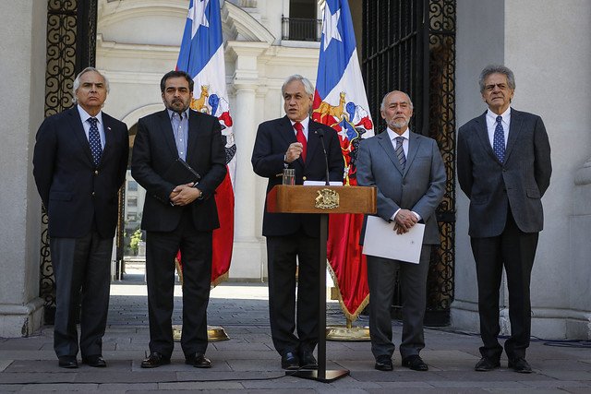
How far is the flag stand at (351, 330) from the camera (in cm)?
753.9
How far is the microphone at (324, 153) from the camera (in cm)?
527.3
